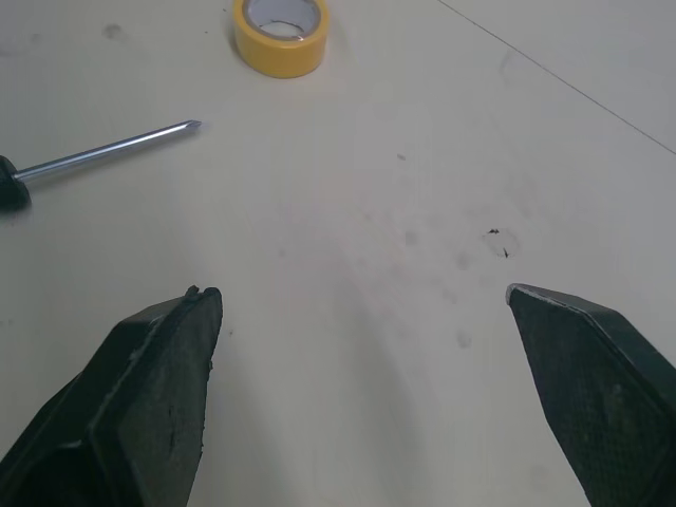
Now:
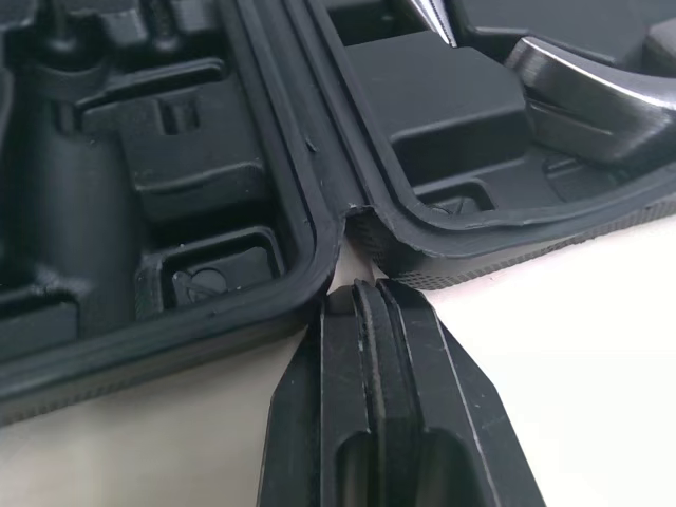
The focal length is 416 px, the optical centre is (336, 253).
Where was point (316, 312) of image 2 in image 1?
on the gripper
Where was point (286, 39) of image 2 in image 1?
out of view
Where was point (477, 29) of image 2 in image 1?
out of view
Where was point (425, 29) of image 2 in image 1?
out of view
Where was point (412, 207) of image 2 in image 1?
out of view
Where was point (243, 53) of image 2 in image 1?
out of view
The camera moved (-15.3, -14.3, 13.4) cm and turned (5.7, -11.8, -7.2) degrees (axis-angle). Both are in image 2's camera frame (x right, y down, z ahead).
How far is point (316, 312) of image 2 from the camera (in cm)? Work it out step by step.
Match in image 1: it moves with the camera, so can't triangulate
Depth by eye: about 7.6 cm
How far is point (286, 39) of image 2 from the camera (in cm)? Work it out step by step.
Match in image 1: out of view, so can't triangulate
Depth by eye: about 11.1 cm
